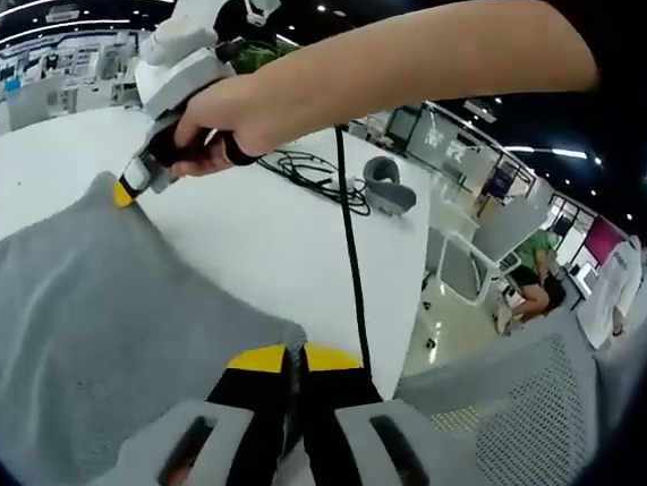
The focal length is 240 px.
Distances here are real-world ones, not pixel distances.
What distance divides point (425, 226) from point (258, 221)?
0.439 meters

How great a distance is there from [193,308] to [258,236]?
143mm

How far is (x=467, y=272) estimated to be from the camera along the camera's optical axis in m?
1.157

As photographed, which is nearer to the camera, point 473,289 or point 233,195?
point 233,195

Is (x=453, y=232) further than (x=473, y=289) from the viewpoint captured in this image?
No

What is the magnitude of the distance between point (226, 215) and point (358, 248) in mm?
199

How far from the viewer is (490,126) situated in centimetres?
426.0

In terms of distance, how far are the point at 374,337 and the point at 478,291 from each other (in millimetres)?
1079

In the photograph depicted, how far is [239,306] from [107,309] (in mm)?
120

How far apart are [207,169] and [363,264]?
0.781 ft

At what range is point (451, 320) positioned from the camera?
1696 mm

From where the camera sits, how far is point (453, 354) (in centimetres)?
142.7

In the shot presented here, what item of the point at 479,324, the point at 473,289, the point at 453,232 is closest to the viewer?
the point at 453,232

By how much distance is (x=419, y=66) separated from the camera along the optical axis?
8.5 cm

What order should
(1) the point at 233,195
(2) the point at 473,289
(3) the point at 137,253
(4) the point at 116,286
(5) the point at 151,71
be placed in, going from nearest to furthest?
(5) the point at 151,71 < (4) the point at 116,286 < (3) the point at 137,253 < (1) the point at 233,195 < (2) the point at 473,289

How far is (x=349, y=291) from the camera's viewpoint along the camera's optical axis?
0.921ft

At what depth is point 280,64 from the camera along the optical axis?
0.335ft

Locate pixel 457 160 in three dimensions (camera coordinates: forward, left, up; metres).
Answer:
(4.833, -3.204, 1.916)

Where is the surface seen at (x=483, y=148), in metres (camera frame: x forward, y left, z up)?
(4.437, -3.815, 2.156)

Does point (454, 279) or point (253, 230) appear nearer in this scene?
point (253, 230)

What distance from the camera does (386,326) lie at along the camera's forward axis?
10.10 inches

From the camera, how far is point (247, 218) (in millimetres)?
320

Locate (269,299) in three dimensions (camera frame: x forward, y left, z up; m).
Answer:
(0.226, 0.052, -0.055)
